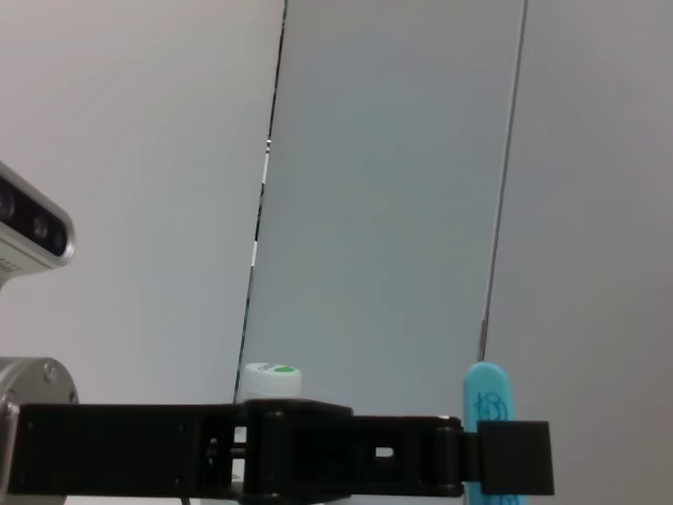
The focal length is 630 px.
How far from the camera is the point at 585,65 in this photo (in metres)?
0.490

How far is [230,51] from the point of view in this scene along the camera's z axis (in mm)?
808

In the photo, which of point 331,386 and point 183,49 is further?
point 183,49

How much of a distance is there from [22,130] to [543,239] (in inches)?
21.38

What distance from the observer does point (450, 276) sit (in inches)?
22.43

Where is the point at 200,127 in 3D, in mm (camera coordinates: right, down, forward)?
(-177, -157, 792)

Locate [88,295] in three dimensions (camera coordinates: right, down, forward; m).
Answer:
(-0.290, 0.047, 0.732)

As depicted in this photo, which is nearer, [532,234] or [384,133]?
[532,234]

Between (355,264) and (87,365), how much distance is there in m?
0.334

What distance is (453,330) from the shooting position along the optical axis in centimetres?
56.0

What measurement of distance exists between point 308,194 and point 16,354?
0.366m

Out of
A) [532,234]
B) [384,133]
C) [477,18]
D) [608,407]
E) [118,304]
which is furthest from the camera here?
[118,304]

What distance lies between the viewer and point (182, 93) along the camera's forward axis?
0.777 metres

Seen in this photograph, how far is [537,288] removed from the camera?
1.637ft

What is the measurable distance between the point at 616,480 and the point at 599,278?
13.8 cm

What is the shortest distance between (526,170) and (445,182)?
8.7 centimetres

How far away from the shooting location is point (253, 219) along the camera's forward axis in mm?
841

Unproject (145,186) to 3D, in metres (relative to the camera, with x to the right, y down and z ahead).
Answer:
(-0.234, -0.080, 0.759)

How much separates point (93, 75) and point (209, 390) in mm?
405

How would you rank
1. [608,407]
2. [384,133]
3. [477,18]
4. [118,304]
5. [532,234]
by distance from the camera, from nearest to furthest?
1. [608,407]
2. [532,234]
3. [477,18]
4. [384,133]
5. [118,304]

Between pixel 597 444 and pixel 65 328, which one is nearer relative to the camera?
pixel 597 444

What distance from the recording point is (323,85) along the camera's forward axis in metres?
0.764

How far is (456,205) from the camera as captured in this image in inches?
22.60
